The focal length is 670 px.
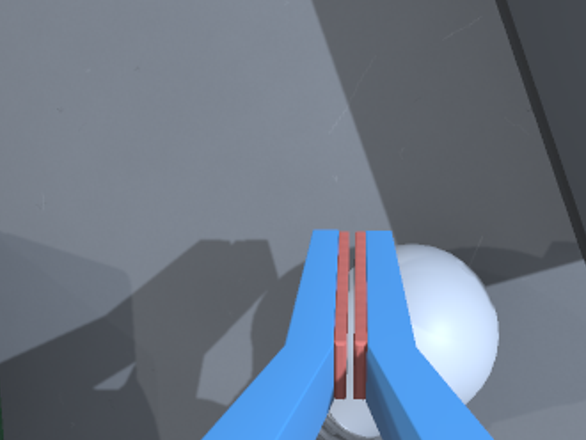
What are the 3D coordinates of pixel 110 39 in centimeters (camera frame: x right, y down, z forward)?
(-4.1, -4.2, 15.6)

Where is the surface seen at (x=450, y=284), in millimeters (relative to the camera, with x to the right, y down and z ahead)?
(28, 11, 119)

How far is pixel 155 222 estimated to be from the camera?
16.3 centimetres

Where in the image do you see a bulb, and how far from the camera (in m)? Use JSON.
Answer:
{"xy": [441, 334], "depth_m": 0.116}

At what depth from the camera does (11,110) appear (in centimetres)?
16.8

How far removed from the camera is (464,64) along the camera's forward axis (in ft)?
0.438

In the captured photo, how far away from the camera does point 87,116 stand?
0.532 ft

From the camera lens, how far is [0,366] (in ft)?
0.605

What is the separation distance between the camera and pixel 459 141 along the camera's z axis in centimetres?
13.7

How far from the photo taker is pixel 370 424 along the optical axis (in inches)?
5.05

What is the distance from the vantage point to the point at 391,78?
13.9 cm
